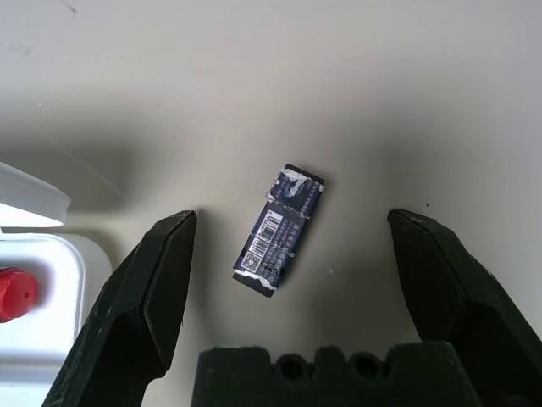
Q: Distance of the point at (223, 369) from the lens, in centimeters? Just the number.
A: 6
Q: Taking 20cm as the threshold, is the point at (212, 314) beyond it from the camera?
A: No
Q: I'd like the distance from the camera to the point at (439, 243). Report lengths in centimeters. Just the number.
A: 9
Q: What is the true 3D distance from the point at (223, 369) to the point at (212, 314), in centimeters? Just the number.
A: 6
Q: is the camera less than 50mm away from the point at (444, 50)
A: No
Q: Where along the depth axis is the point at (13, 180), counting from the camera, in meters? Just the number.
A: 0.08
